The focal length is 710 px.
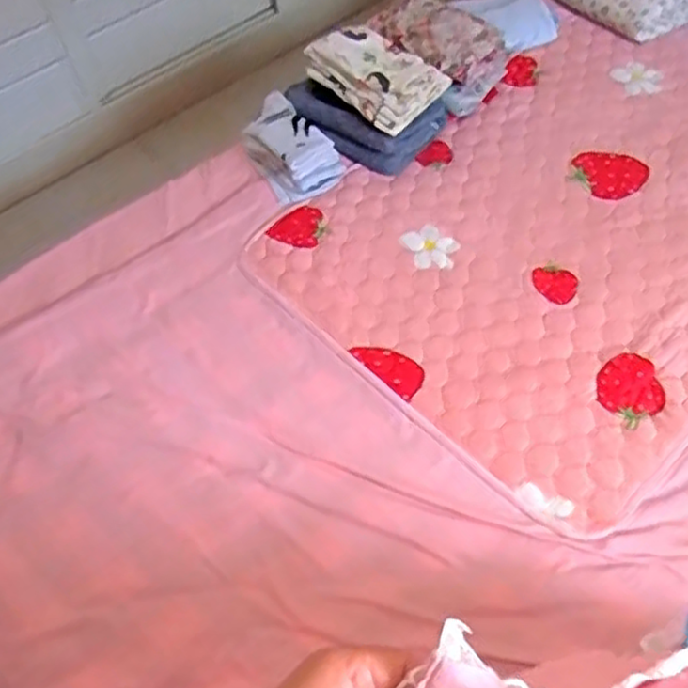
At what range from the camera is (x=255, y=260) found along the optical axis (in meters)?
1.136

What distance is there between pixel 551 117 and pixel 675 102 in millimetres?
228

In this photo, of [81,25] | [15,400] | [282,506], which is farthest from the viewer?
[81,25]

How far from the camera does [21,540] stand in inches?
34.71

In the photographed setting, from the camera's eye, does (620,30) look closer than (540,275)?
No

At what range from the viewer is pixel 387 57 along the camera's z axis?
1.186 meters

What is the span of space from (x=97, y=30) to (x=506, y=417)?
62.17 inches

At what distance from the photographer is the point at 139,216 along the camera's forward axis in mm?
1195

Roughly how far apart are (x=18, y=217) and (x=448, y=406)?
1.474m

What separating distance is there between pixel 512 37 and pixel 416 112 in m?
0.385

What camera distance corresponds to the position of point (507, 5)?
1.468 metres

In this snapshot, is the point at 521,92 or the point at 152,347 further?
the point at 521,92

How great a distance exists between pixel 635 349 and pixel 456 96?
1.797 feet

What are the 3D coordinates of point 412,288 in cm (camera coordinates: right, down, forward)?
(10.6, -8.7, 109.5)

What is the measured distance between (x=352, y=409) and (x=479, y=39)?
69.0 cm

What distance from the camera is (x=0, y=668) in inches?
31.08

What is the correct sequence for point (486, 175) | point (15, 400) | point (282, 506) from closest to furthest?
1. point (282, 506)
2. point (15, 400)
3. point (486, 175)

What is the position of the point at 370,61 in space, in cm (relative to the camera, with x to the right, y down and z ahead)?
(4.4, -46.5, 116.4)

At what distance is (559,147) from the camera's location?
1.252 metres

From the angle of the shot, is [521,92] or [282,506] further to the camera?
[521,92]

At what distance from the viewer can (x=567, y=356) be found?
3.342ft

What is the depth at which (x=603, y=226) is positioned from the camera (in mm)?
1151

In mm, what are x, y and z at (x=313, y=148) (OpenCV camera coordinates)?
(-51, -327, 1187)
